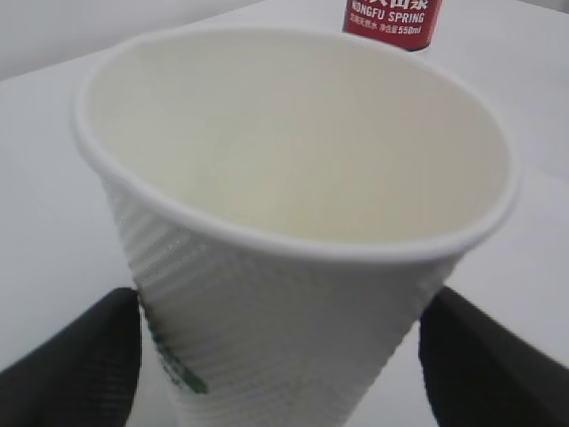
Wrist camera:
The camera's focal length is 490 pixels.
pixel (563,43) depth value (metres): 0.479
greater camera distance (pixel (568,74), pixel (512,252)): pixel (568,74)
pixel (114,24) range from camera (metres): 0.408
distance from camera to pixel (514,121) (metres): 0.352
nearest to cam (pixel (494,334)|pixel (172,412)): pixel (494,334)
d(pixel (172,412), pixel (494,334)) (metres): 0.116
